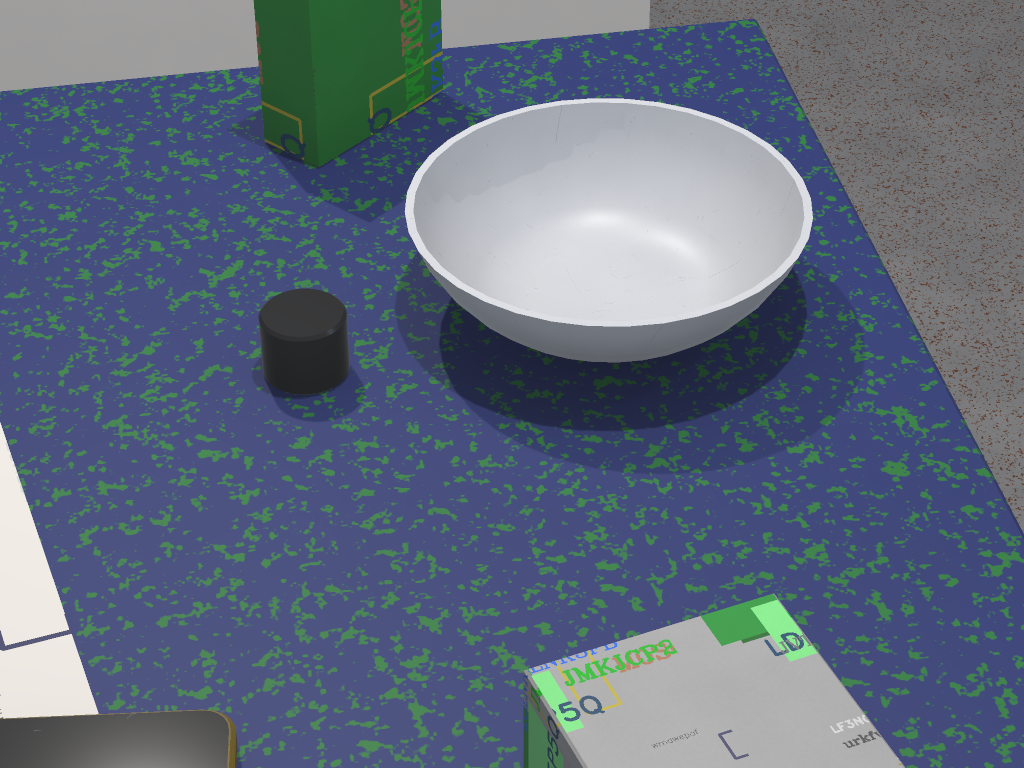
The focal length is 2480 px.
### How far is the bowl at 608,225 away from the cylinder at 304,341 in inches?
5.6 inches.

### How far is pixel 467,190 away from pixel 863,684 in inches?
10.2 inches.

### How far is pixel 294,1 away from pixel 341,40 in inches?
1.1 inches.

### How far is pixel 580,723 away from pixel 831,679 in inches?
2.7 inches.

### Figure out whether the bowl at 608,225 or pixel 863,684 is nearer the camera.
Pixel 863,684.

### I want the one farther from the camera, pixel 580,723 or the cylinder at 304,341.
The cylinder at 304,341.

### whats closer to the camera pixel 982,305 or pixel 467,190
Pixel 467,190.

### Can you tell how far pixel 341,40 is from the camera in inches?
37.3 inches.

